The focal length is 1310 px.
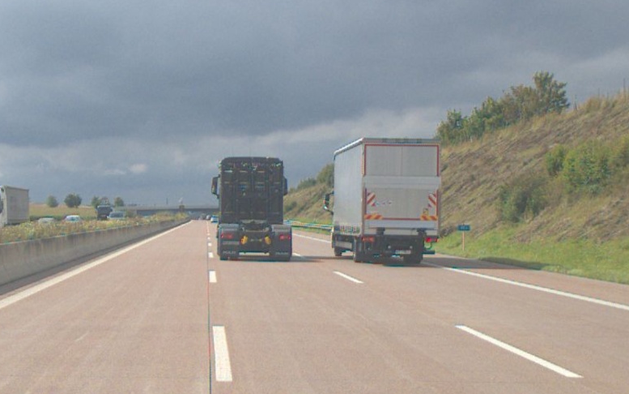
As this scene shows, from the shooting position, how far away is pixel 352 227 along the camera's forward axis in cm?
4544

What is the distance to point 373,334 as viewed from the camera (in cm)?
1700

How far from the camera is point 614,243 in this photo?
49377mm

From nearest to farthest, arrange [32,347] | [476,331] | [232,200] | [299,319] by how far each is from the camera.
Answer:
[32,347]
[476,331]
[299,319]
[232,200]

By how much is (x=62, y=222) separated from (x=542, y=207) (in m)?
30.5

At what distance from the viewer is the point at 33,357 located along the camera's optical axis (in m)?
13.7

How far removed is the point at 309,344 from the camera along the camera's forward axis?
613 inches

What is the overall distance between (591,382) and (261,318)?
7.62 meters

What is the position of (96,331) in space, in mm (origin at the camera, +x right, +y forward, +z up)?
(-2864, 17010, -1678)

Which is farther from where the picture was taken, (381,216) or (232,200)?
(232,200)

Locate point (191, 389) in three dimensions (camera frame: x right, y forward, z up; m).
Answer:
(-1.09, 11.49, -1.62)

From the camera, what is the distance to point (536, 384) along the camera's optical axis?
1224cm

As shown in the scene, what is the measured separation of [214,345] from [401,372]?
3090 mm

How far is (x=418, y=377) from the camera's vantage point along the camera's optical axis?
12527 mm

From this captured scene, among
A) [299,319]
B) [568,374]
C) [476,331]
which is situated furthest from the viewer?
[299,319]

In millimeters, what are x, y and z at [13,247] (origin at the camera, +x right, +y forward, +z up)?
(-7077, 30308, -1134)

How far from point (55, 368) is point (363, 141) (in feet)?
95.5

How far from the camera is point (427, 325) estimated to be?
60.9ft

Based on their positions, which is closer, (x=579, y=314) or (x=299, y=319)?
(x=299, y=319)

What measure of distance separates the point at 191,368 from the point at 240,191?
3488 centimetres

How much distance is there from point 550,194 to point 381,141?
2636cm

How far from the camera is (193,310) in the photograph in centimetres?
2067

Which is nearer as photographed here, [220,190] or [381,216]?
[381,216]
